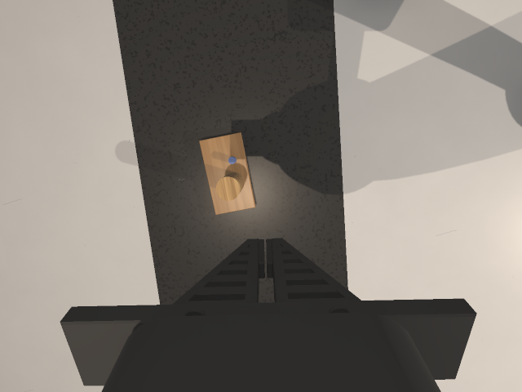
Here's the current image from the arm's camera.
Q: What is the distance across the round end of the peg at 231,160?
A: Approx. 0.7 cm
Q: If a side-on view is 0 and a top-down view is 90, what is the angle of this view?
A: Approx. 81°
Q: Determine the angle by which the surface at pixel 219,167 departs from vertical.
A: Approx. 90°
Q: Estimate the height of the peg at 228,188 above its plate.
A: Approx. 4.7 cm
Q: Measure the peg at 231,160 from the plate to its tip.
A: Approx. 1.0 cm
